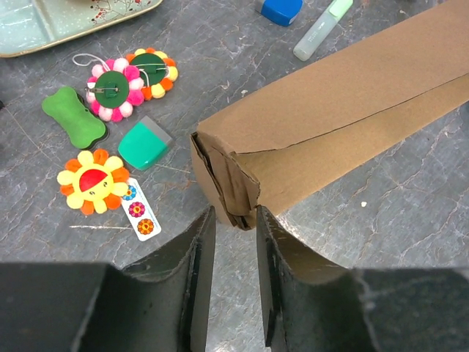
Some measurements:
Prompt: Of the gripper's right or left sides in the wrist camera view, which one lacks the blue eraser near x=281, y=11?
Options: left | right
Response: left

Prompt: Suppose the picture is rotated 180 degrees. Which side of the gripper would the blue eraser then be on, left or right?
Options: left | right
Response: left

